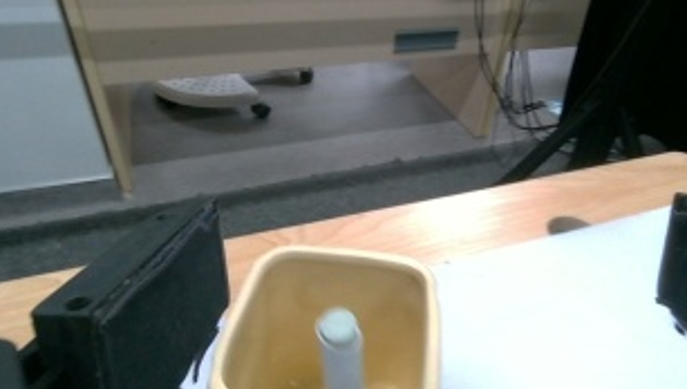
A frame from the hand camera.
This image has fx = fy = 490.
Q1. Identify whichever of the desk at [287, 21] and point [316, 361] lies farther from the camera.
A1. the desk at [287, 21]

